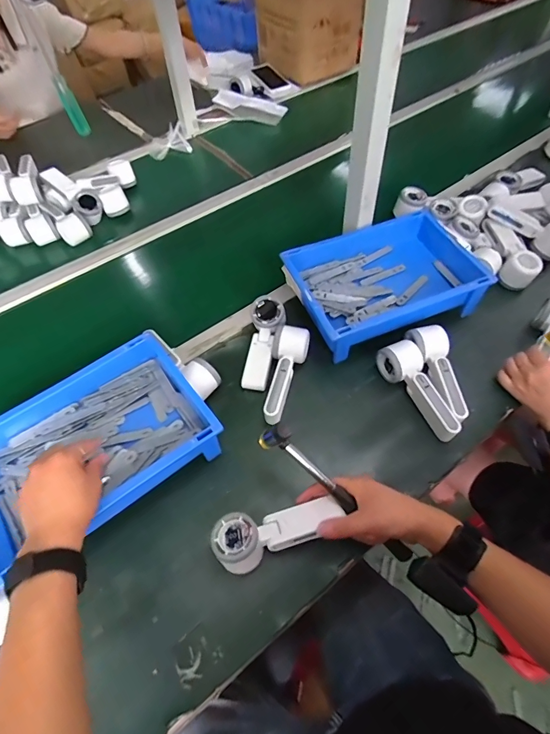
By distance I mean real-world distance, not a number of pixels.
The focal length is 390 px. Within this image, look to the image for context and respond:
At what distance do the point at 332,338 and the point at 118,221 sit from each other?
674 millimetres

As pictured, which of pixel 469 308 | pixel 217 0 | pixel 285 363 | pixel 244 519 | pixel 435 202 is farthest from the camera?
pixel 217 0

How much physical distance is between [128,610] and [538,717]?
1.145m

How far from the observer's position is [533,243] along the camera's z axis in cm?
77.9

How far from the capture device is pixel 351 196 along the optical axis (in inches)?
28.16

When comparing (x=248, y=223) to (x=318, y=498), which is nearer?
(x=318, y=498)

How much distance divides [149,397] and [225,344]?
0.171 meters

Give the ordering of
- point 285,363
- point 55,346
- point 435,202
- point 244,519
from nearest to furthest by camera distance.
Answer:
1. point 244,519
2. point 285,363
3. point 435,202
4. point 55,346

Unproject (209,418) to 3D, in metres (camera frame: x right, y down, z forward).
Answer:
(-0.090, 0.070, 0.529)

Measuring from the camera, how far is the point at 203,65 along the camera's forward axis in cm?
149.6

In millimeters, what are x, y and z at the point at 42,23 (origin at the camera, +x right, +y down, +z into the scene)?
(-733, -1087, 1227)

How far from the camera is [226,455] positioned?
580 millimetres

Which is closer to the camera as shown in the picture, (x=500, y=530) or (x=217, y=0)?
(x=500, y=530)

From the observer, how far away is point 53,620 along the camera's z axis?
0.323m

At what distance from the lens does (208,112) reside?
1.234m

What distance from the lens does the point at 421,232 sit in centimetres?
75.9

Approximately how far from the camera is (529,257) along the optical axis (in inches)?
28.36

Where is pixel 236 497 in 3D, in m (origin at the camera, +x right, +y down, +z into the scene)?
(-0.055, 0.187, 0.558)

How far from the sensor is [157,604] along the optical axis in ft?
1.606

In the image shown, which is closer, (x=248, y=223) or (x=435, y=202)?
(x=435, y=202)

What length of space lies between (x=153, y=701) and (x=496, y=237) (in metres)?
0.934

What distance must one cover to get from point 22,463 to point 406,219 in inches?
31.08

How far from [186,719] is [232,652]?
7.8 cm
